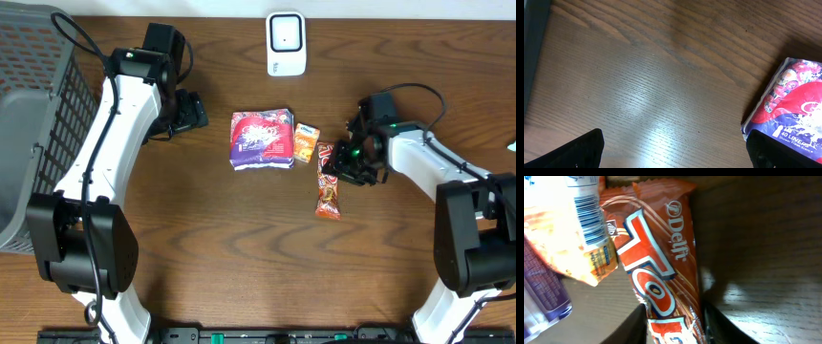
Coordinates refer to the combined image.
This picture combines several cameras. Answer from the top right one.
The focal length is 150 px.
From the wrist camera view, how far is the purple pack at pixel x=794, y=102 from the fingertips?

15.5 centimeters

